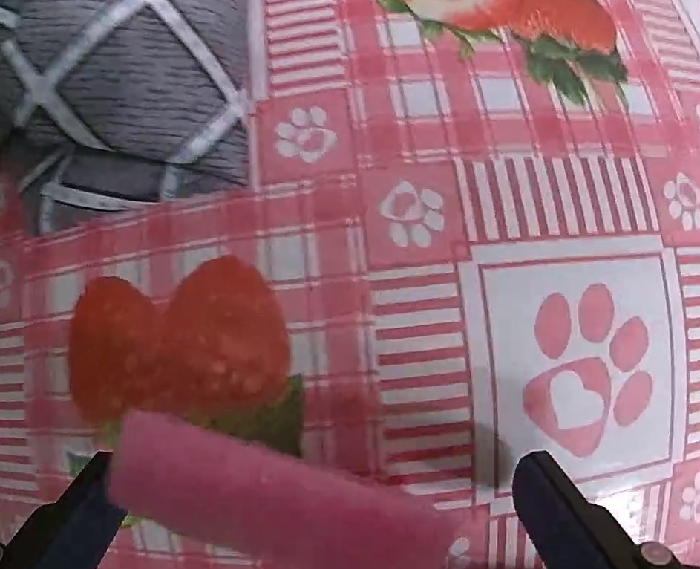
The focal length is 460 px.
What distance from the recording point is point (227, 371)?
12.6 centimetres

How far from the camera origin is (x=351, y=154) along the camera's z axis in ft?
0.43

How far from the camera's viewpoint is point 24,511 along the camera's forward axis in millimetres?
124

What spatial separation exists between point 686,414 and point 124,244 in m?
0.19

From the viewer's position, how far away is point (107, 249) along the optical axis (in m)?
0.13

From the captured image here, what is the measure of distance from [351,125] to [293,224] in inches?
1.39

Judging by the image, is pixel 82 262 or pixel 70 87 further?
pixel 82 262

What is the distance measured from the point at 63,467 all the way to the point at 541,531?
14.9 cm

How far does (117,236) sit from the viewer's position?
0.13 metres

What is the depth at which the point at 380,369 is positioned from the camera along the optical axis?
0.12 meters

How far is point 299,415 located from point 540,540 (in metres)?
0.07

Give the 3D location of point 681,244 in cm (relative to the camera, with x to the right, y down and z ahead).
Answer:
(10.9, -1.6, 12.0)

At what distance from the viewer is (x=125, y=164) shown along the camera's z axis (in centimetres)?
12.3

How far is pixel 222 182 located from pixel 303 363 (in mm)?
58

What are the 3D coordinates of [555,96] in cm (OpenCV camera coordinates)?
(6.7, -6.2, 13.0)

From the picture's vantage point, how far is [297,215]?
13.0 cm

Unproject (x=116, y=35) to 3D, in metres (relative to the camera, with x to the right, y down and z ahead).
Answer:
(-0.059, -0.067, 0.095)

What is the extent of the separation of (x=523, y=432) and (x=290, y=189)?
0.10 meters

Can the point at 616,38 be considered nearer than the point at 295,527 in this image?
No

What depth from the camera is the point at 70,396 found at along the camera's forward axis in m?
0.13
